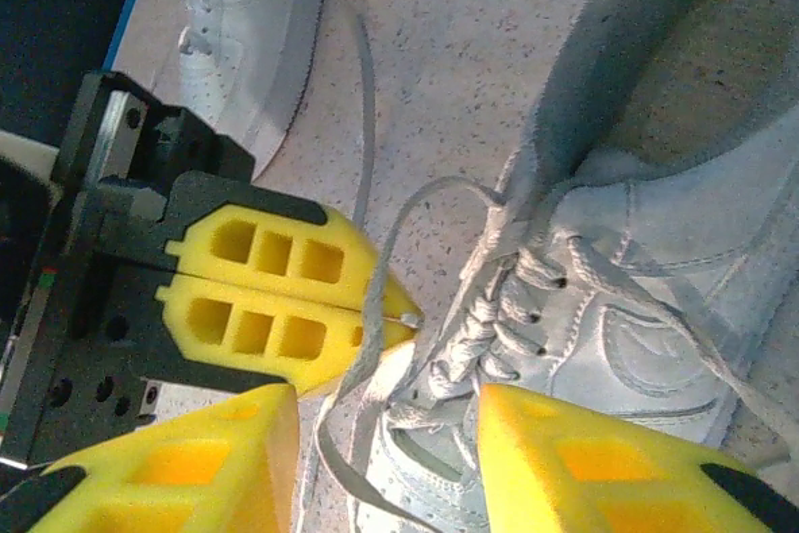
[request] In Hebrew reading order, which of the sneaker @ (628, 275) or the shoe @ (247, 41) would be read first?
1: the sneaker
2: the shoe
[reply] 1: the sneaker
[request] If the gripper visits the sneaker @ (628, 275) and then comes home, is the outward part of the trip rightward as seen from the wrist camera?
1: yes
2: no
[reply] 1: yes
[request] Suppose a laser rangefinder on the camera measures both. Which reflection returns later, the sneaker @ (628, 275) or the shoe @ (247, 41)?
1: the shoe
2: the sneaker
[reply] 1: the shoe
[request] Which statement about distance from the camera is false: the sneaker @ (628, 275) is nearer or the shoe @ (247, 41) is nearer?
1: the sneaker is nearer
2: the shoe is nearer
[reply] 2: the shoe is nearer
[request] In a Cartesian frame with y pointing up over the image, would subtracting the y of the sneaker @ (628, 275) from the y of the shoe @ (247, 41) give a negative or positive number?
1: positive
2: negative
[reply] 1: positive
